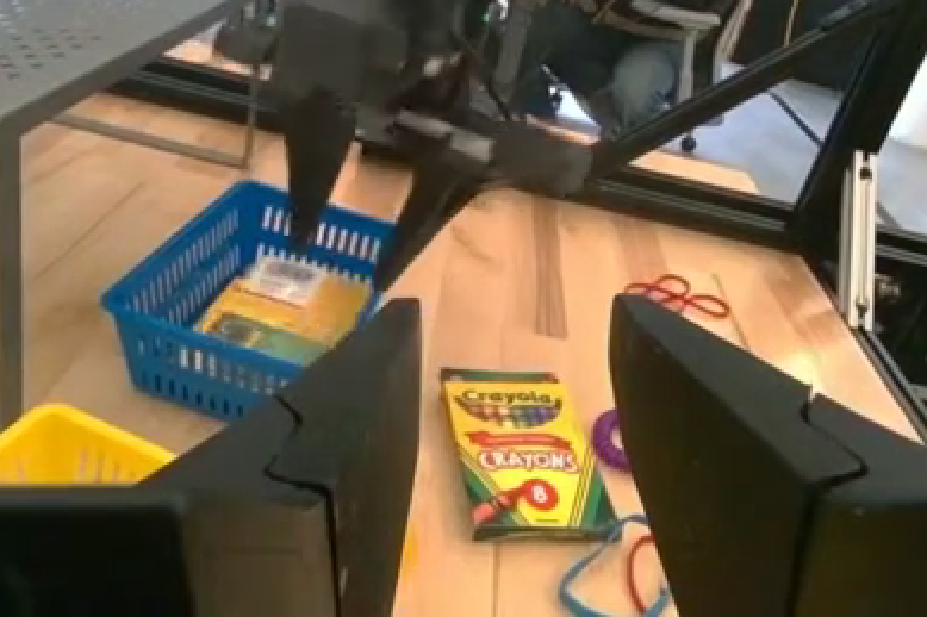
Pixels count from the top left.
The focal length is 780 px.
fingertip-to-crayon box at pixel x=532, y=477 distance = 290 mm
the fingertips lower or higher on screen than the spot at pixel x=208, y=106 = lower
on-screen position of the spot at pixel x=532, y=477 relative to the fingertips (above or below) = below
